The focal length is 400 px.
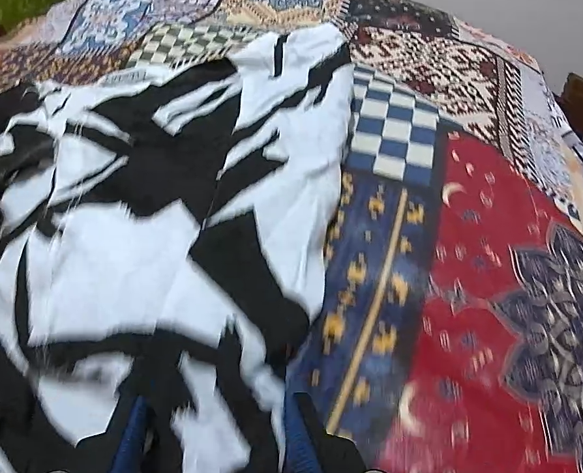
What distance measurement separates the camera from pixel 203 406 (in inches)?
4.30

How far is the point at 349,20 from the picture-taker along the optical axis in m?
0.463

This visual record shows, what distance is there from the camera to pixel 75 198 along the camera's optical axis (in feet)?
0.555

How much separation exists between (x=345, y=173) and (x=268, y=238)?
65 millimetres

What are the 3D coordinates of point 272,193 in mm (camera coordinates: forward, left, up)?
(165, 8, 18)

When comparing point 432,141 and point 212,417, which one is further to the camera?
point 432,141

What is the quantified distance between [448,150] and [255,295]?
0.446 ft

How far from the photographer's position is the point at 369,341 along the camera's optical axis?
0.132 m

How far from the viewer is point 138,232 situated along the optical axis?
0.498 feet

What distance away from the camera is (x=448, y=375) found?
12.5 centimetres

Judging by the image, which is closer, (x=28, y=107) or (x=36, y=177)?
(x=36, y=177)

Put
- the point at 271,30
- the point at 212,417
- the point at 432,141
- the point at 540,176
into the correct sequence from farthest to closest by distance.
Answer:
the point at 271,30 > the point at 540,176 > the point at 432,141 > the point at 212,417

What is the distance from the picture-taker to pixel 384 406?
0.386 ft

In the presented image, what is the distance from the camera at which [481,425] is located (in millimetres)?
112

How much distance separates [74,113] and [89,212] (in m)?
0.106

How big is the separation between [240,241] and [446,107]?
0.283 meters

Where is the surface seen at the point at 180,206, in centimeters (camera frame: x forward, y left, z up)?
(15.9, 4.4, 1.3)

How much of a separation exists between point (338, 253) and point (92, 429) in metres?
0.115

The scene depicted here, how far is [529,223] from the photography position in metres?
0.169

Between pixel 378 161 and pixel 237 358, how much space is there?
0.126 metres

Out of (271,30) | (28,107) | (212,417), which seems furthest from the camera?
(271,30)

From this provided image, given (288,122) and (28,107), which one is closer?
(288,122)

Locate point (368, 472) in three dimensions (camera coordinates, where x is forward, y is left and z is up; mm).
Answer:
(73, -18, -48)
